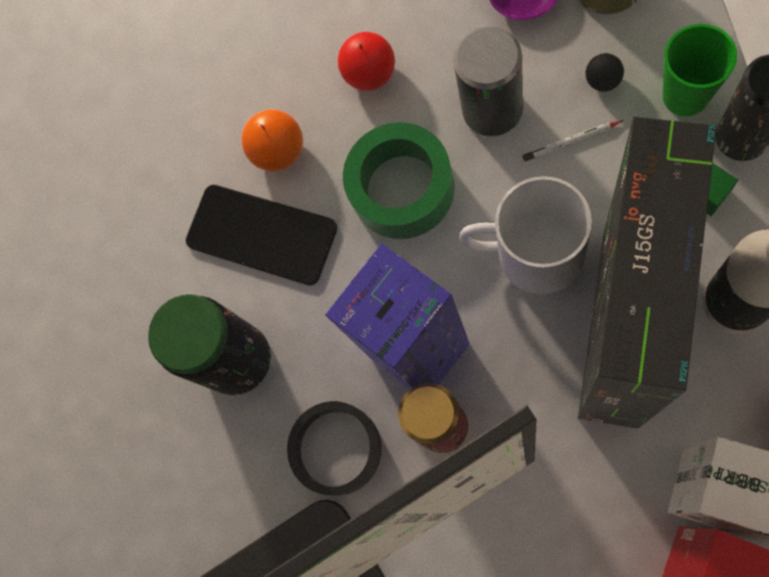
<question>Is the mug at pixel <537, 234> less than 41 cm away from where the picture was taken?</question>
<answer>no</answer>
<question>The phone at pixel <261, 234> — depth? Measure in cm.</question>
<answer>98.2 cm</answer>
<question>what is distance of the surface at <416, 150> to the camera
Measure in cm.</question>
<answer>95.8 cm</answer>
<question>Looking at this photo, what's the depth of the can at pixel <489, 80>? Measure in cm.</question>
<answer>86.0 cm</answer>
